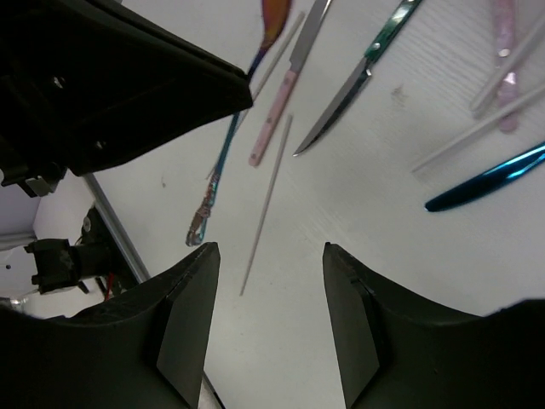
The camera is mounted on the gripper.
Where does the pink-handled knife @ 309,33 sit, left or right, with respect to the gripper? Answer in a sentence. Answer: From the hand's current position, the pink-handled knife @ 309,33 is to the right.
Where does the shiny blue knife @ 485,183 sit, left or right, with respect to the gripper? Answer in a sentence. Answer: From the hand's current position, the shiny blue knife @ 485,183 is to the right.
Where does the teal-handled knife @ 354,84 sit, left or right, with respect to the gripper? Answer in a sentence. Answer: From the hand's current position, the teal-handled knife @ 354,84 is to the right.
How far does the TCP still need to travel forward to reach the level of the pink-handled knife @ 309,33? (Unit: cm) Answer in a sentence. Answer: In the gripper's forward direction, the gap from the tips to the pink-handled knife @ 309,33 measures 28.4 cm.
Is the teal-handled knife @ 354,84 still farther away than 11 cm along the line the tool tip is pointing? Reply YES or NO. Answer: YES
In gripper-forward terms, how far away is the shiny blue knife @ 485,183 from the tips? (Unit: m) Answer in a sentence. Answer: In the pointing direction, the distance still to close between the jaws and the shiny blue knife @ 485,183 is 0.105 m.
